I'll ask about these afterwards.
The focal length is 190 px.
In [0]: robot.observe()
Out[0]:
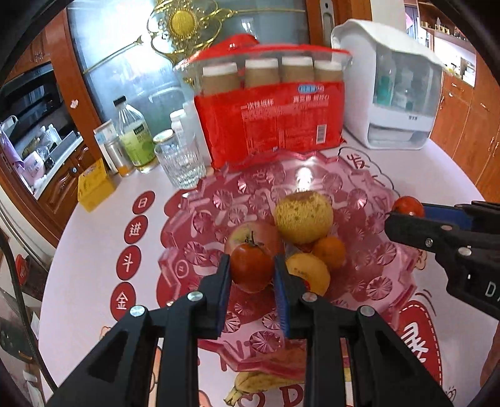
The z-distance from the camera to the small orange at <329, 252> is 0.193 m.
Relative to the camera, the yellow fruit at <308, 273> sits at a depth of 0.163 m.
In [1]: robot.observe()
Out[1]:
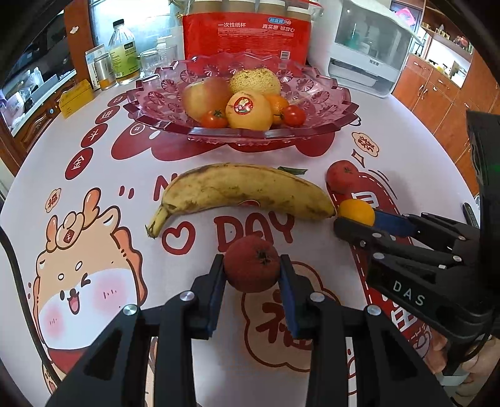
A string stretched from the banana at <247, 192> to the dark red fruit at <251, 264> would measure 0.064 m.
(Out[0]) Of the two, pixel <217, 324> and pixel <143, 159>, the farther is pixel <143, 159>.
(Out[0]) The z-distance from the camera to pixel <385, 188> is 0.198 m.
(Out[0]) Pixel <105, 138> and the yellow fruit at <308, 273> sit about 0.564 m from each other.
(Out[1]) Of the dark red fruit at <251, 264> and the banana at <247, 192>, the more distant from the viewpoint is the banana.
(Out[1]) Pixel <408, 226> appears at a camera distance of 0.123 m.
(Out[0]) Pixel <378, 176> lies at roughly 0.309 m from the camera.
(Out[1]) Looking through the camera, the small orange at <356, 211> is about 0.147 m away.
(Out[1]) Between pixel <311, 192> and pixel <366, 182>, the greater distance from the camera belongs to pixel <366, 182>.
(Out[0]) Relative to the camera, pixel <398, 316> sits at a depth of 0.107 m.
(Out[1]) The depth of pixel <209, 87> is 0.183 m.
